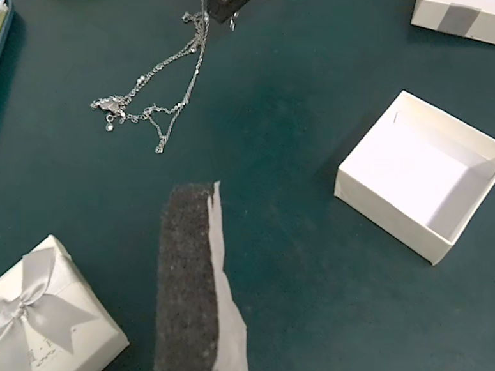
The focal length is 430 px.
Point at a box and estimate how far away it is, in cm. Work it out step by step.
Location: (421, 170)
Endpoints: (381, 227), (457, 119)
Span in the image = √((457 − 381)² + (227 − 119)²) = 132 px
Real span ≈ 7.9 cm
Depth = focal length × real span ÷ span in the image = 430 × 7.9 ÷ 132 = 25.7 cm
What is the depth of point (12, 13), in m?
0.429
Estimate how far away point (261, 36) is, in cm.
36.6
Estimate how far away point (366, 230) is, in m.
0.268
